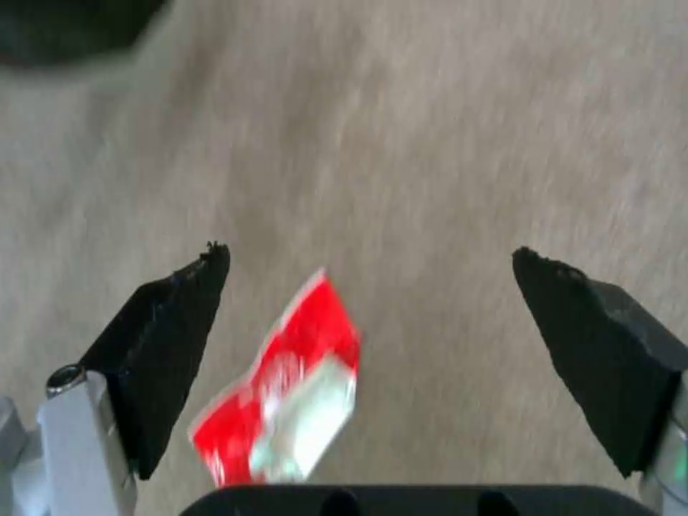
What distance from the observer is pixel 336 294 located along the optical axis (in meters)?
0.368

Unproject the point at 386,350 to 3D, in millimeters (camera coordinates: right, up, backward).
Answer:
(41, -66, -349)

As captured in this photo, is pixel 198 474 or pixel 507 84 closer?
pixel 198 474

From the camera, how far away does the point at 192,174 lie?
41.3 cm

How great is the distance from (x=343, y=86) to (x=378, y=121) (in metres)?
0.058

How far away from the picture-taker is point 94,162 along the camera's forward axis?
0.424m

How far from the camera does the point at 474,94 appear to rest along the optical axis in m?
0.418

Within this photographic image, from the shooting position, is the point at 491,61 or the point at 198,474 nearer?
the point at 198,474

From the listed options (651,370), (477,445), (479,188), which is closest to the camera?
(651,370)

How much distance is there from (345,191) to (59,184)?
344mm

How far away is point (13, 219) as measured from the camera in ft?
1.342

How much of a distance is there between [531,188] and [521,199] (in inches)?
0.63

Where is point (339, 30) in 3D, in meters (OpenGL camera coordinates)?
(-0.008, 0.227, -0.455)

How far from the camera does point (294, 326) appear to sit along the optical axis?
0.346m

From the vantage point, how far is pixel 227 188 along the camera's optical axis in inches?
15.97

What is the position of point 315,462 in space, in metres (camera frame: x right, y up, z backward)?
(-0.027, -0.138, -0.321)

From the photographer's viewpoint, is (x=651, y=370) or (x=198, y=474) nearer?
(x=651, y=370)

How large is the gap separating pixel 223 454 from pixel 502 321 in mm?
278

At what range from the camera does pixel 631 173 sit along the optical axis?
38.0 centimetres

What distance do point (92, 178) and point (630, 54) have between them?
0.656m

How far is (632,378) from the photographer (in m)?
0.076

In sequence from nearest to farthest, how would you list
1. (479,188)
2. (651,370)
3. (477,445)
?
1. (651,370)
2. (477,445)
3. (479,188)

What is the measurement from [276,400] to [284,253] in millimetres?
123
